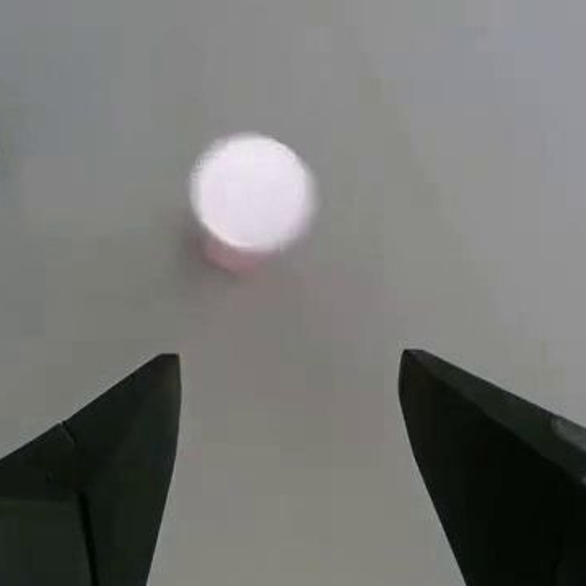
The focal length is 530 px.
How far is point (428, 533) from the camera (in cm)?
17.6
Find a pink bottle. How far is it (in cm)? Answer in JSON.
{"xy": [253, 194], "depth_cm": 11.9}
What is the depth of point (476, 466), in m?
0.08
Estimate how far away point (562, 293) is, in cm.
18.7
